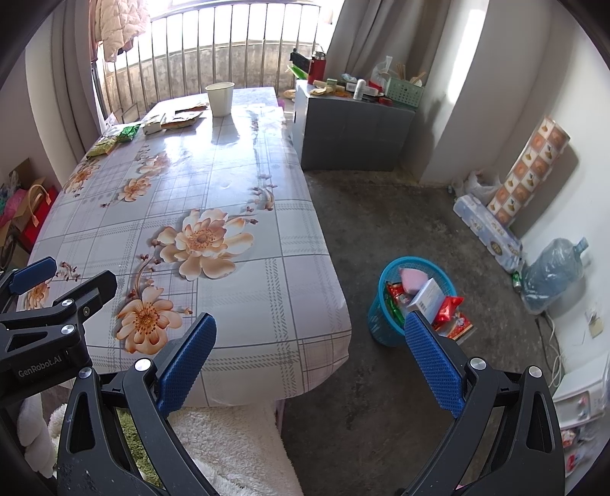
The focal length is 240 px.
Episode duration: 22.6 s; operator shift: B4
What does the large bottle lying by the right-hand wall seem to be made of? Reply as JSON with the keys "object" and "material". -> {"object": "large bottle", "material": "plastic"}
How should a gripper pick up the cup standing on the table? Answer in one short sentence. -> Grip it gently around the sides and keep it upright so it isn't crushed or spilled.
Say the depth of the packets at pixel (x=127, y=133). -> 414mm from the camera.
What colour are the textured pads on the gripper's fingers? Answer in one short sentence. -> The textured pads are blue.
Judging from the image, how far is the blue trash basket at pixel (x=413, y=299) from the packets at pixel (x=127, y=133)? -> approx 856mm
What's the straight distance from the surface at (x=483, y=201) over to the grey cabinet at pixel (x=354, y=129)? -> 878mm
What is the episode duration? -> 22.6 s
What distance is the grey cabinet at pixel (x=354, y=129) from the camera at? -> Approximately 995mm.
